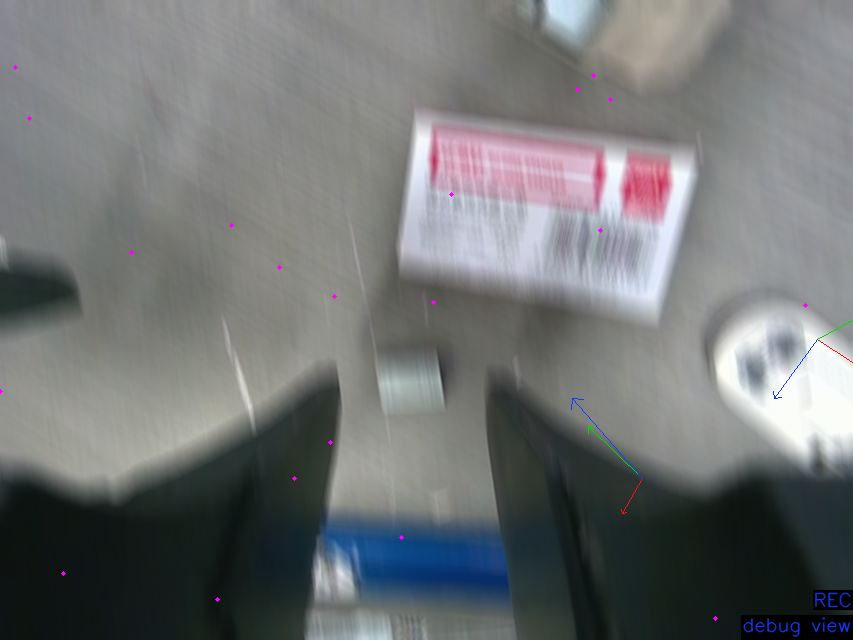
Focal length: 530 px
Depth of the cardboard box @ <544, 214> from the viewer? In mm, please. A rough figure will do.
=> 130 millimeters.
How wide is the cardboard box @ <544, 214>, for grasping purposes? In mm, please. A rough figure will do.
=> 37 millimeters.
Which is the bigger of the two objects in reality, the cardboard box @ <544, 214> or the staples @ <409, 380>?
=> The cardboard box.
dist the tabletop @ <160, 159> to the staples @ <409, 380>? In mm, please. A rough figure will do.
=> 109 millimeters.
